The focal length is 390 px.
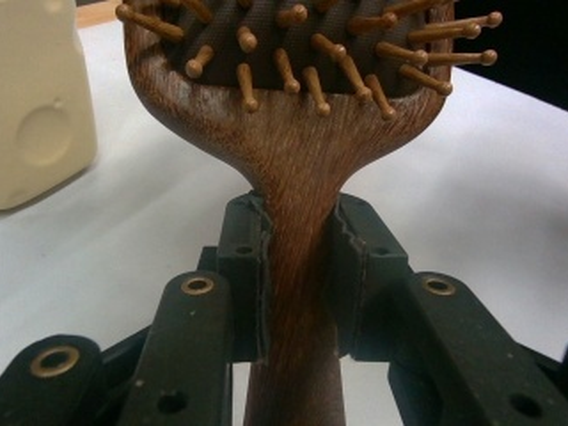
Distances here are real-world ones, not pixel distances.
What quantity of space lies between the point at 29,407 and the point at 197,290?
0.032m

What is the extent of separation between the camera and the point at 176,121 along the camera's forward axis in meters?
0.092

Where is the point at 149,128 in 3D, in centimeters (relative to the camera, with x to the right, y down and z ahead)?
(-10.2, -6.4, 28.7)

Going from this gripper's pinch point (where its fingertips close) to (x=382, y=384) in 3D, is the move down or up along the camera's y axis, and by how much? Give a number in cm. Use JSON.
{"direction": "down", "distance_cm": 7.3}

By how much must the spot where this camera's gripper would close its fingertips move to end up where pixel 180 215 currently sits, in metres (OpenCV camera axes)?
(-0.066, -0.006, 0.118)

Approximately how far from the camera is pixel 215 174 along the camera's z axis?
0.264m

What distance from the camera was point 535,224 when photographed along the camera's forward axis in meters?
0.295

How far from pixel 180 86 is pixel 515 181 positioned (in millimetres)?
324

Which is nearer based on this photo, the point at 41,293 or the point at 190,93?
the point at 190,93

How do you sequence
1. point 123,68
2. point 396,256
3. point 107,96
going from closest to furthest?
1. point 396,256
2. point 107,96
3. point 123,68

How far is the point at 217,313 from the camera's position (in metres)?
0.063

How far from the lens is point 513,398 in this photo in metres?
0.050

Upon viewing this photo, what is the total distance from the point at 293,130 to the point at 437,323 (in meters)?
0.054

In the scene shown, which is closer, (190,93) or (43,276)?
(190,93)

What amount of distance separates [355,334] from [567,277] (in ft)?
0.820

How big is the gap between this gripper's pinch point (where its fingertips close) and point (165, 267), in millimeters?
114

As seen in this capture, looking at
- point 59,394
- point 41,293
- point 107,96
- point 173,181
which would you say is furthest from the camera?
point 107,96

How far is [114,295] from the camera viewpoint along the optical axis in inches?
7.33

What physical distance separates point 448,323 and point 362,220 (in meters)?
0.033

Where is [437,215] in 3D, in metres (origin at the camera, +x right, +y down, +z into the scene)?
(0.108, 0.002, 0.280)

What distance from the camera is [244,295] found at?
0.245 feet

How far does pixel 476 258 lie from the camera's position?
257 mm

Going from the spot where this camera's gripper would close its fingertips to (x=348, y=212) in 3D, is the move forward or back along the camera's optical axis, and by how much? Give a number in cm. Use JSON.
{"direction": "back", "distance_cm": 1.9}

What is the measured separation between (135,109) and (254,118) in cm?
24.5

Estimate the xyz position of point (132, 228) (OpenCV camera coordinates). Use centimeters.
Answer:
(-8.8, 0.9, 21.8)

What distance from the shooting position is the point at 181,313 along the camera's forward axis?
0.063m

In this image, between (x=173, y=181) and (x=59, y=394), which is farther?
(x=173, y=181)
